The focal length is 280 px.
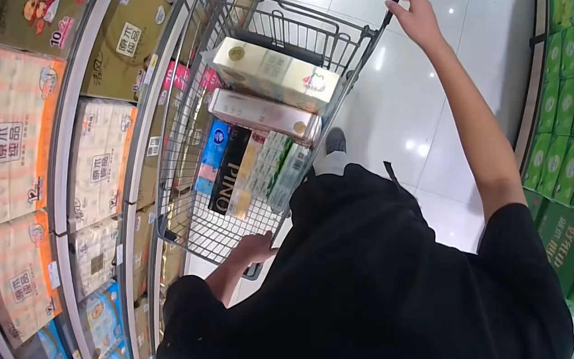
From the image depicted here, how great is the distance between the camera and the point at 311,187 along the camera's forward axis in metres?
0.620

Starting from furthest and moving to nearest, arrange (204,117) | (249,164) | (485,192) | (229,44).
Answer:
1. (204,117)
2. (249,164)
3. (229,44)
4. (485,192)

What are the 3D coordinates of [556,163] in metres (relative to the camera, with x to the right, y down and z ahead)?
(1.241, -0.034, 0.845)

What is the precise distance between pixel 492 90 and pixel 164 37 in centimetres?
165.2

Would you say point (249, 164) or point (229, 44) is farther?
point (249, 164)

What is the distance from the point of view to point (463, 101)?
0.352 metres

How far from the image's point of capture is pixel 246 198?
38.38 inches

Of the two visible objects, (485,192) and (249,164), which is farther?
(249,164)

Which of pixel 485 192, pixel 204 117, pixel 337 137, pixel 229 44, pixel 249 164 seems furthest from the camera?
pixel 337 137

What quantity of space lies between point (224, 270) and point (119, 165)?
553mm

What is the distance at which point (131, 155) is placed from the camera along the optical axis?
865 mm

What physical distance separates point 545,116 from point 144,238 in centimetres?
204.9

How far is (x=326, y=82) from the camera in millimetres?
696

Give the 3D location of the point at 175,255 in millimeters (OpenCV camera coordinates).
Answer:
(-602, 410, 1374)

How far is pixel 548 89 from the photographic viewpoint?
0.931m

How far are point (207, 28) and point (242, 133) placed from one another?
19.03 inches

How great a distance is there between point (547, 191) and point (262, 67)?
53.66 inches

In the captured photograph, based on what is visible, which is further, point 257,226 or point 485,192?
point 257,226

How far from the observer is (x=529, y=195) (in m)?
1.013

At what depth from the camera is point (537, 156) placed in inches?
38.78

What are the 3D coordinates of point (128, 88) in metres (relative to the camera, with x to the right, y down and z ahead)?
(-0.506, -0.264, 0.736)

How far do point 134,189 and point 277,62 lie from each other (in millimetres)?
661

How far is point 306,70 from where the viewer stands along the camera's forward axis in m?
0.697
